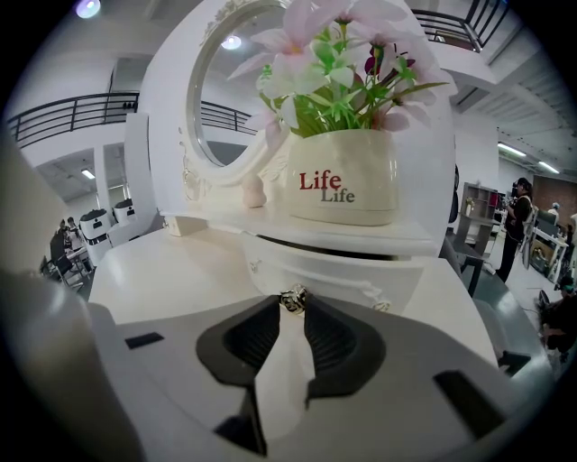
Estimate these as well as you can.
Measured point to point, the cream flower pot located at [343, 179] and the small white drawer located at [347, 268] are 6.6 cm apart.
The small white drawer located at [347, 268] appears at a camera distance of 9.6 cm.
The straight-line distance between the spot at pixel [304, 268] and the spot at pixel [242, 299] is 10.3 cm.
